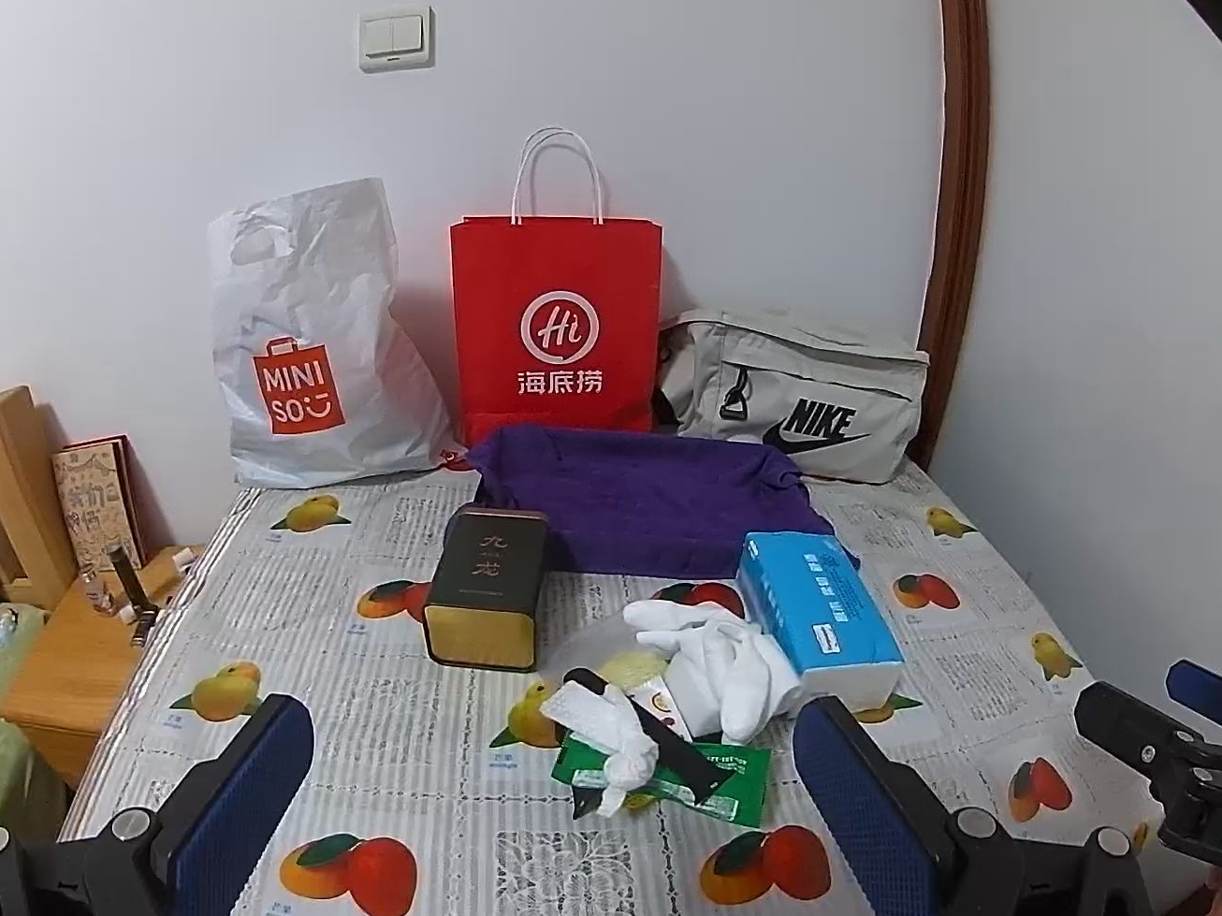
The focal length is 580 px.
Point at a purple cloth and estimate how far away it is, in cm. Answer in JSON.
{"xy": [629, 504], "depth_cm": 59.4}
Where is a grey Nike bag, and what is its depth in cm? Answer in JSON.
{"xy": [836, 399], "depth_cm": 61.5}
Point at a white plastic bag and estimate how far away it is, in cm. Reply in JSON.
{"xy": [327, 390], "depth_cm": 52.4}
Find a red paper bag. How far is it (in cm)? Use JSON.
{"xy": [556, 298], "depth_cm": 58.1}
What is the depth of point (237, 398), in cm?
54.2
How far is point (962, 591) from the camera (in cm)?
48.8
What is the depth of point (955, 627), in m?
0.45
